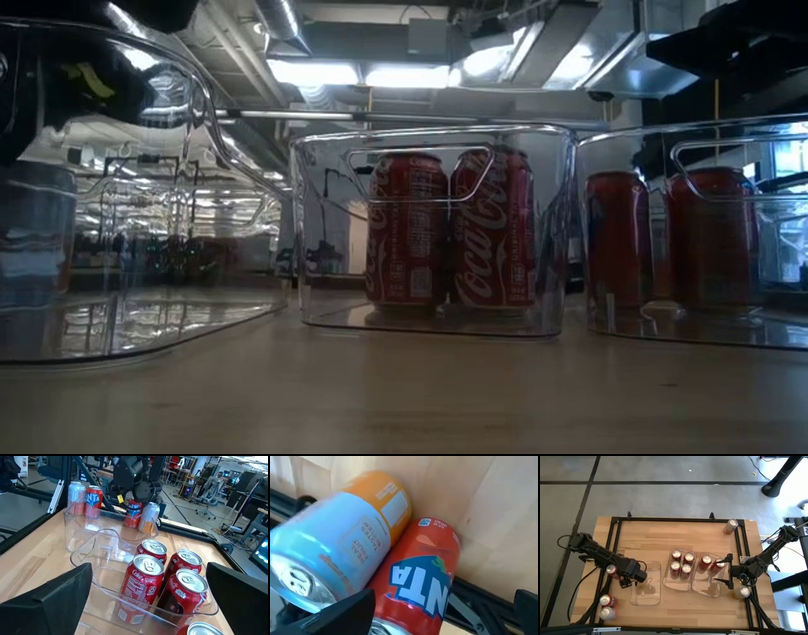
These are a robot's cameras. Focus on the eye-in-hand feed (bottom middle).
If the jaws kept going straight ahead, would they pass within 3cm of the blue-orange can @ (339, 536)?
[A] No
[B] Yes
[A] No
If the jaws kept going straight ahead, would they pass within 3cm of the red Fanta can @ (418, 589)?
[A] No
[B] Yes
[B] Yes
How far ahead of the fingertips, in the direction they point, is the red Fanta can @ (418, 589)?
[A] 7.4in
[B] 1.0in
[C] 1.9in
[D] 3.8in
[B] 1.0in
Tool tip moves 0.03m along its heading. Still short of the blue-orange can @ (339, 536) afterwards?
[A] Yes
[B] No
[B] No
